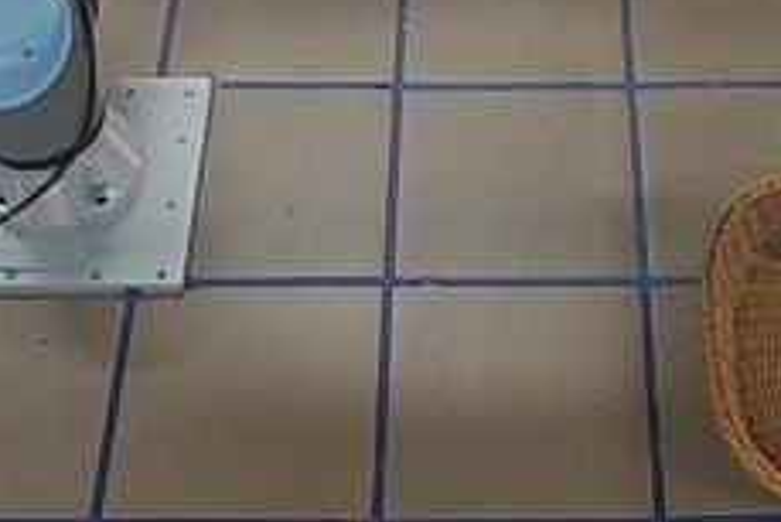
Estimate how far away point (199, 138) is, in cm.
125.4
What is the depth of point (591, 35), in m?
1.336
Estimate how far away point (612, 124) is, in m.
1.271
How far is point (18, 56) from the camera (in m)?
1.021
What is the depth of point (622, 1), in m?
1.356
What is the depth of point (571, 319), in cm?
116.0
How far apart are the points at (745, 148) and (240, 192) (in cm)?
50.3
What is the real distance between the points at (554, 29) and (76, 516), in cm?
69.3
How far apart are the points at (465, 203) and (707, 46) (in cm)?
32.3
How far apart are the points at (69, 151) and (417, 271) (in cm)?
32.8
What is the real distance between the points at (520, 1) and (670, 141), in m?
0.243
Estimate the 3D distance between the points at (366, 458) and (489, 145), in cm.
36.1
